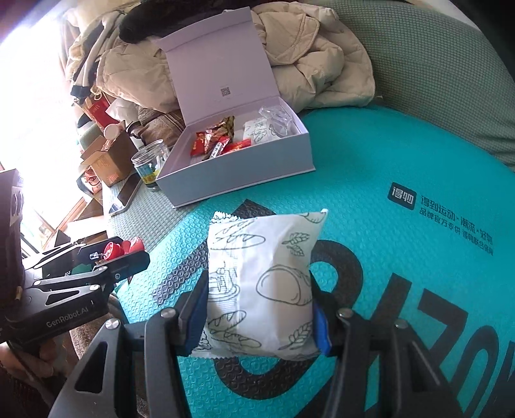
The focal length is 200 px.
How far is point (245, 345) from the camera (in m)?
0.076
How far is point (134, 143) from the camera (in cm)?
57.1
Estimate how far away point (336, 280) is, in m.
0.168
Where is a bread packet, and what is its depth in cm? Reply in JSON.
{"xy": [260, 283], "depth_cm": 7.9}
